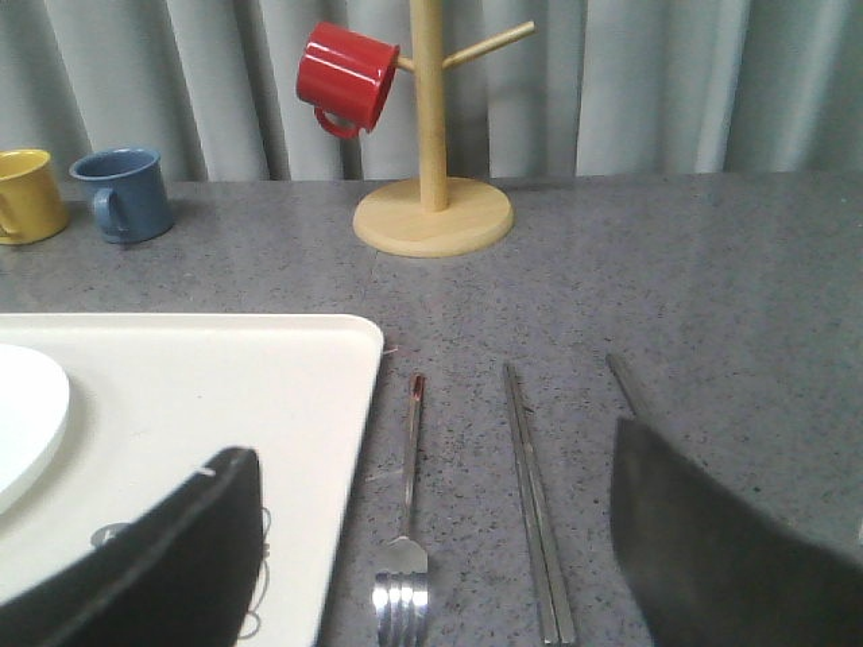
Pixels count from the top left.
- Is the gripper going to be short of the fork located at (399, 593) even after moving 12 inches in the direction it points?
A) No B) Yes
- A)
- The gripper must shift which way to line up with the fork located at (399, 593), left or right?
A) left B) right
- A)
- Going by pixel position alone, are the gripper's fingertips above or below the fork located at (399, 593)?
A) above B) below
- A)
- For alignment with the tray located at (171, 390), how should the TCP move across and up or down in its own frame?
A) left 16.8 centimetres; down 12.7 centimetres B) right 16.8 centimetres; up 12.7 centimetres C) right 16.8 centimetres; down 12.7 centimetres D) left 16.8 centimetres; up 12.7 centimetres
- A)
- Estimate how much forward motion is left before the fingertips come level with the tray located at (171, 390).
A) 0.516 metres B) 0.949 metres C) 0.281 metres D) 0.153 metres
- C)
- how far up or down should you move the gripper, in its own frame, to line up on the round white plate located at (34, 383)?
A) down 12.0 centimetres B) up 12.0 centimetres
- A)
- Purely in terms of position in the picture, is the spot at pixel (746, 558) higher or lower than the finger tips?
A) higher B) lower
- B)
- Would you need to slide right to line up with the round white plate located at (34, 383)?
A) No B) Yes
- A)
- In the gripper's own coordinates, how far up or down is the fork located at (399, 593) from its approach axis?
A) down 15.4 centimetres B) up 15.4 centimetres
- A)
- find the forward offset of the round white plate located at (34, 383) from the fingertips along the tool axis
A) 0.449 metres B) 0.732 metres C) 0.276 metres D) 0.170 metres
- C)
